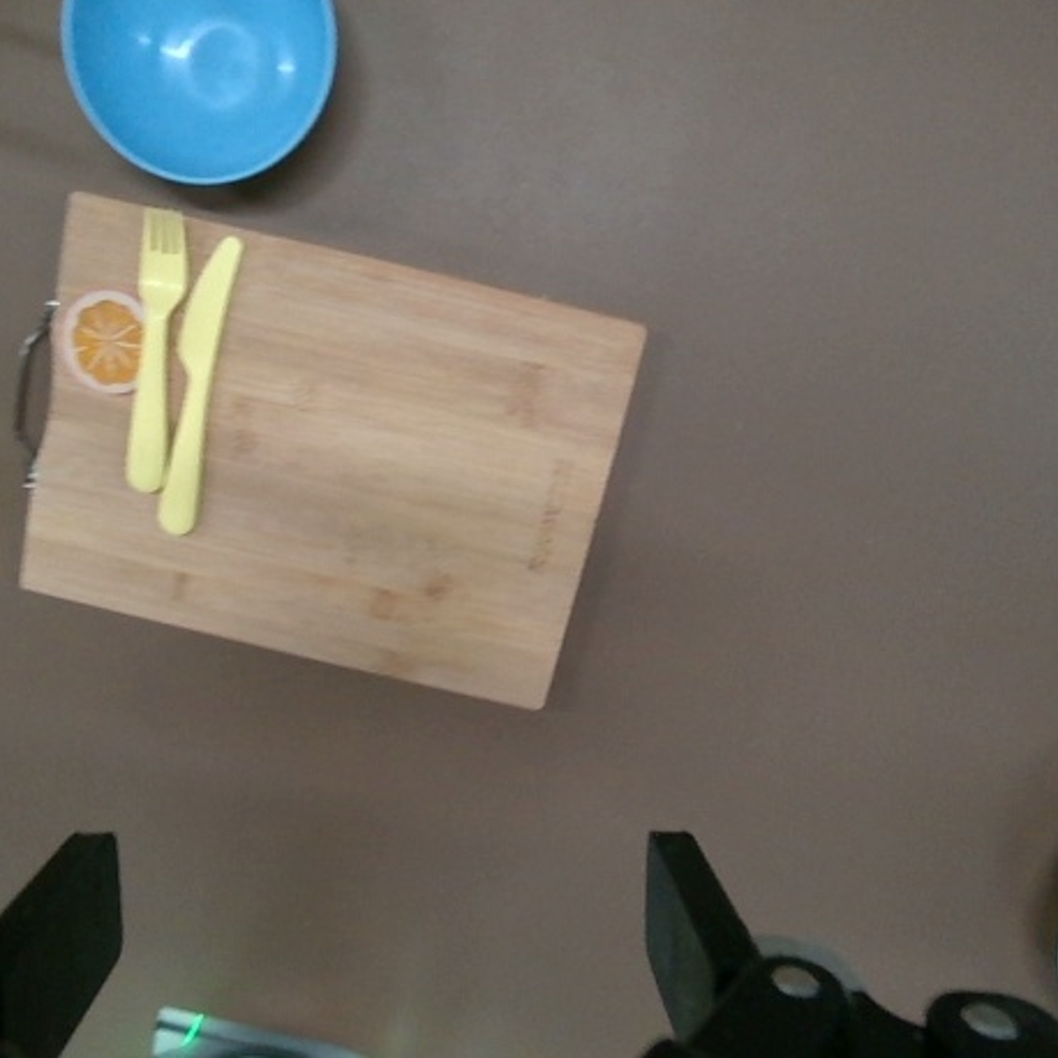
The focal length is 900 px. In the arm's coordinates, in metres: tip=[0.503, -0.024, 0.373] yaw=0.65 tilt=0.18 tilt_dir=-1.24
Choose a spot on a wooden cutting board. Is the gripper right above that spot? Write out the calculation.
Wooden cutting board: at (416, 423)
Going straight down, the gripper lands at: (458, 460)
Offset right in the picture ≈ -0.024 m
Offset up in the picture ≈ 0.022 m
Picture right, in the arm's axes = (cos(yaw), sin(yaw)) = (cos(0.65), sin(0.65)) = (0.796, 0.605)
Picture up, in the arm's axes = (-sin(yaw), cos(yaw)) = (-0.605, 0.796)
Move = offset right × picture right + offset up × picture up = -0.024 × (0.796, 0.605) + 0.022 × (-0.605, 0.796) = (-0.032, 0.003) m
Goal = tip + move = (0.503, -0.024) + (-0.032, 0.003) = (0.471, -0.021) m
Distance to move = √((-0.032)² + 0.003²) = 0.032 m
Lined up (within 0.02 m)? 0.032 ≥ 0.02, so no
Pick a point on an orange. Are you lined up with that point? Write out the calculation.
Orange: at (102, 324)
Going straight down, the gripper lands at: (458, 460)
Offset right in the picture ≈ -0.197 m
Offset up in the picture ≈ 0.082 m
Picture right, in the arm's axes = (cos(yaw), sin(yaw)) = (cos(0.65), sin(0.65)) = (0.796, 0.605)
Picture up, in the arm's axes = (-sin(yaw), cos(yaw)) = (-0.605, 0.796)
Move = offset right × picture right + offset up × picture up = -0.197 × (0.796, 0.605) + 0.082 × (-0.605, 0.796) = (-0.206, -0.054) m
Goal = tip + move = (0.503, -0.024) + (-0.206, -0.054) = (0.297, -0.078) m
Distance to move = √((-0.206)² + (-0.054)²) = 0.213 m
Lined up (within 0.02 m)? 0.213 ≥ 0.02, so no
